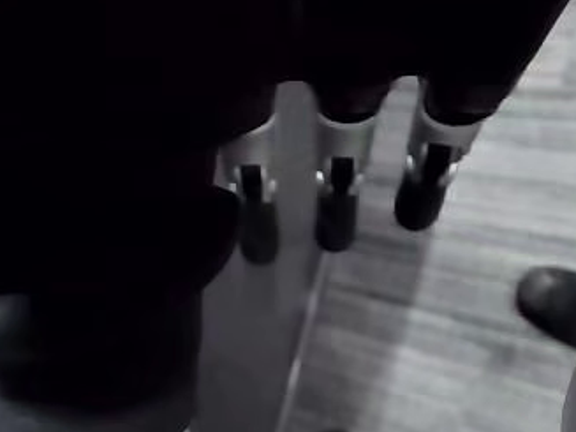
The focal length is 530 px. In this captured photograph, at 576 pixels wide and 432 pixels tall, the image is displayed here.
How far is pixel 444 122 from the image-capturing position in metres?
0.143

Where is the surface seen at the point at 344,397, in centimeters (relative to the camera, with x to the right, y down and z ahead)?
(6.9, 22.2, 62.7)

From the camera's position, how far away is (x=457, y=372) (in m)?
0.567

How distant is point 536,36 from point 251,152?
9.5cm

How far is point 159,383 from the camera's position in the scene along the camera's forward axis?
92 millimetres

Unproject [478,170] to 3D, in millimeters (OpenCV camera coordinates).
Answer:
(213, -52, 589)

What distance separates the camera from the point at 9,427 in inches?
2.92

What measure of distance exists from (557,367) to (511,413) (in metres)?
0.069

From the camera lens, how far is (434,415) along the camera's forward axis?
57.3cm

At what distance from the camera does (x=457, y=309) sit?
0.578m

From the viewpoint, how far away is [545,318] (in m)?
0.521

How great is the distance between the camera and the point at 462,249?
0.585 metres

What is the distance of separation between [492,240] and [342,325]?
203 millimetres

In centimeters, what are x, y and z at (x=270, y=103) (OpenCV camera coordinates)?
(-0.2, -1.5, 7.4)

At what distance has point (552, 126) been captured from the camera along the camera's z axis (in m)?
0.557

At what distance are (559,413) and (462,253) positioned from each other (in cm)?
19.5
